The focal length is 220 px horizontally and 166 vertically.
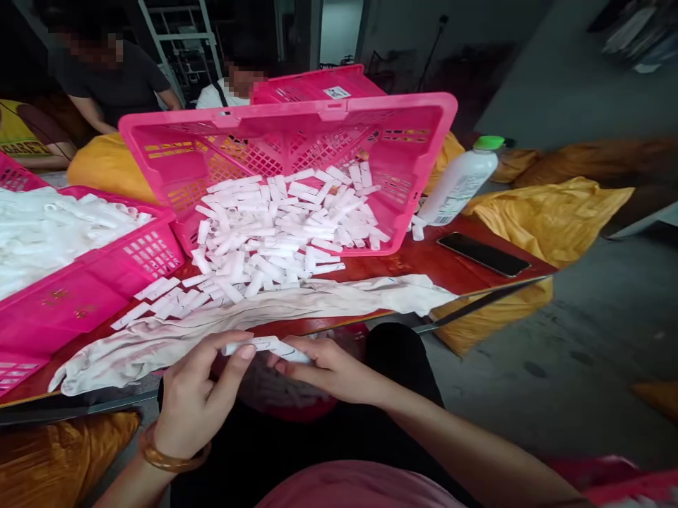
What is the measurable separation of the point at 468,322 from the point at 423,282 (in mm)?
694

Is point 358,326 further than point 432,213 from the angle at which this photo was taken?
Yes

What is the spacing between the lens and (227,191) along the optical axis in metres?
0.497

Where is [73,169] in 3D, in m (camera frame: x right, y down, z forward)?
(-0.753, -0.327, 0.475)

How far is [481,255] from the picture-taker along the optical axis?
3.330 ft

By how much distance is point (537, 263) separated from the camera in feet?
1.911

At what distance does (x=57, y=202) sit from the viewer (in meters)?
0.273

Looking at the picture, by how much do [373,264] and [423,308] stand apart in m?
0.143

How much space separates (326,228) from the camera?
1.708 ft

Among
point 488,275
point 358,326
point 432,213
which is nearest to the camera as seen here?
point 488,275

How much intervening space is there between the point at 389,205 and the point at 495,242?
281mm

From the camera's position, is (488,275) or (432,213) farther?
(432,213)

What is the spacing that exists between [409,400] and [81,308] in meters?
0.537

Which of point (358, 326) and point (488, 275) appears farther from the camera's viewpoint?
point (358, 326)

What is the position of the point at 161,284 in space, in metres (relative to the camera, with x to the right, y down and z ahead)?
(-0.365, 0.085, 0.388)

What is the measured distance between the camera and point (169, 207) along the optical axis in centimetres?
35.7

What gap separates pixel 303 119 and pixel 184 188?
0.306 meters

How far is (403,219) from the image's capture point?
48.1cm

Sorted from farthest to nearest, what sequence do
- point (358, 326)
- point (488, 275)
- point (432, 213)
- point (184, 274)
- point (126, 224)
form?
point (358, 326) → point (432, 213) → point (488, 275) → point (184, 274) → point (126, 224)

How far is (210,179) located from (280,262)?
0.333 m

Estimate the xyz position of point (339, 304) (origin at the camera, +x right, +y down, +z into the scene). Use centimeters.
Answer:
(-0.2, 12.1, 41.0)

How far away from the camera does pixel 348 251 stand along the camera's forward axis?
53.1 cm

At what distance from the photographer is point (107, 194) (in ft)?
1.202
